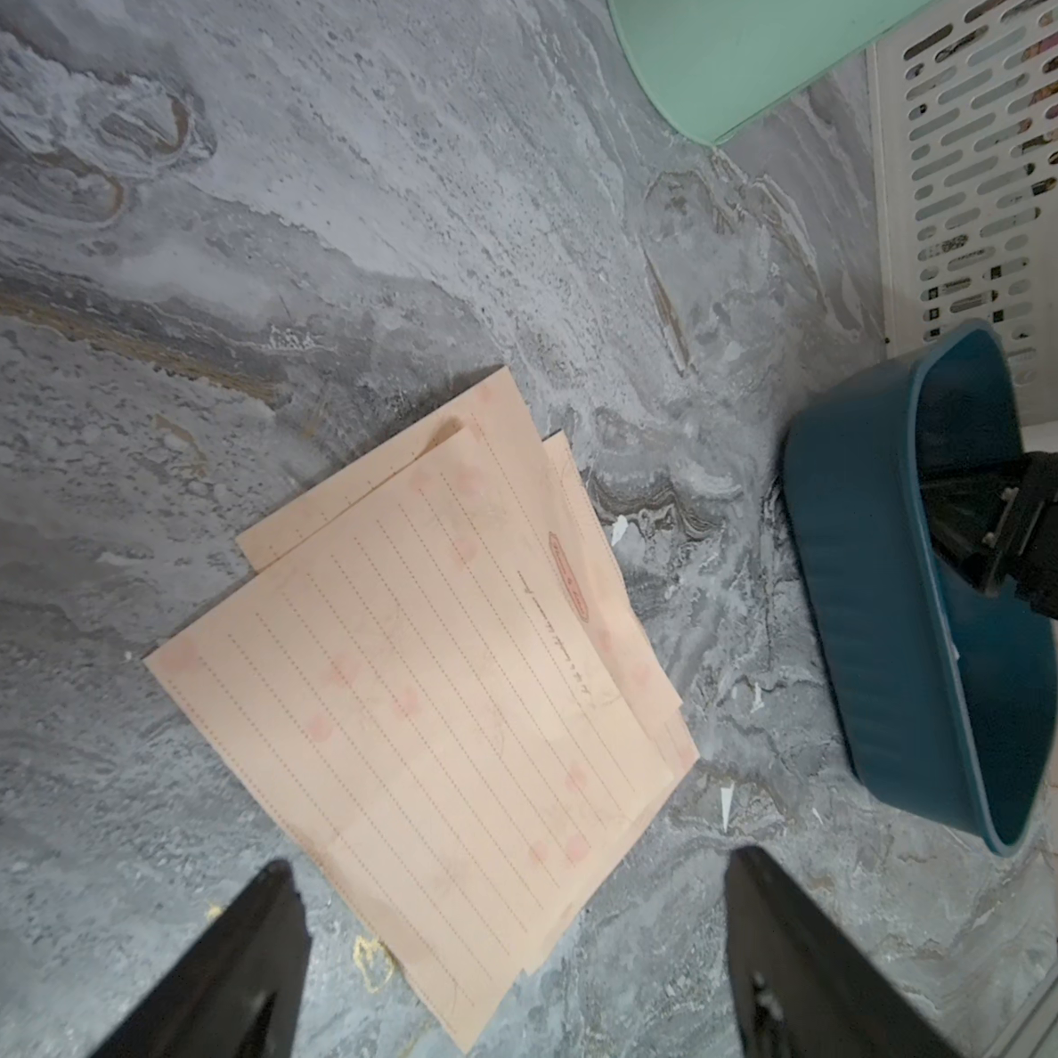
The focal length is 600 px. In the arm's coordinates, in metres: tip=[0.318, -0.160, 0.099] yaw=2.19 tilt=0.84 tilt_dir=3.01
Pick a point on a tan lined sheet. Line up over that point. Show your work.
Tan lined sheet: at (397, 685)
Spot straight below the gripper: (328, 763)
Gap right in the picture ≈ 0.020 m
Gap up in the picture ≈ 0.018 m
Picture right, in the arm's axes = (cos(yaw), sin(yaw)) = (cos(2.19), sin(2.19)) = (-0.580, 0.814)
Picture up, in the arm's axes = (-sin(yaw), cos(yaw)) = (-0.814, -0.580)
Move = gap right × picture right + gap up × picture up = 0.020 × (-0.580, 0.814) + 0.018 × (-0.814, -0.580) = (-0.026, 0.006) m
Target = tip + move = (0.318, -0.160) + (-0.026, 0.006) = (0.292, -0.154) m
Length of the move = √((-0.026)² + 0.006²) = 0.027 m
Lined up before moving (within 0.02 m)? 0.027 ≥ 0.02, so no
